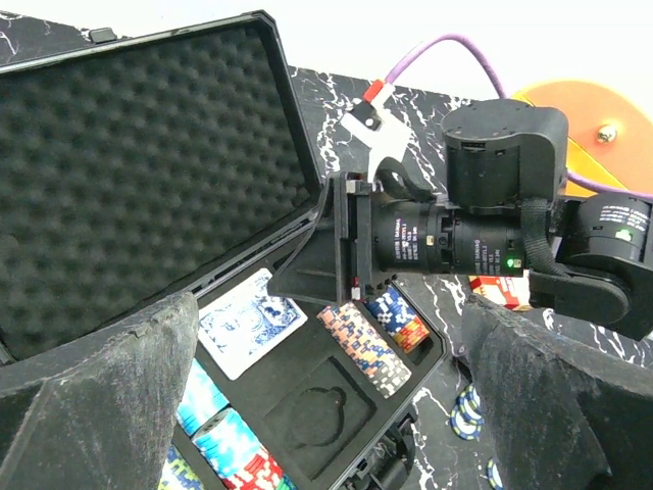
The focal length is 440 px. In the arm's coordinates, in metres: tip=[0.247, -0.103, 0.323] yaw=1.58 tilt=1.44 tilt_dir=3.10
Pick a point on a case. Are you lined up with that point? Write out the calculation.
Case: pixel (116, 184)
Going straight down, the gripper lands at: (210, 424)
Gap right in the image: about -0.110 m
Gap up in the image: about 0.174 m
Image right, in the arm's axes = (cos(yaw), sin(yaw)) = (cos(1.58), sin(1.58)) = (-0.009, 1.000)
Image up, in the arm's axes = (-sin(yaw), cos(yaw)) = (-1.000, -0.009)
Move = gap right * image right + gap up * image up = -0.110 * (-0.009, 1.000) + 0.174 * (-1.000, -0.009) = (-0.173, -0.112) m
New position = tip + move = (0.247, -0.103) + (-0.173, -0.112) = (0.074, -0.215) m
Distance to move = sqrt((-0.173)^2 + (-0.112)^2) = 0.206 m
Lined up (within 0.02 m)? 0.206 >= 0.02, so no
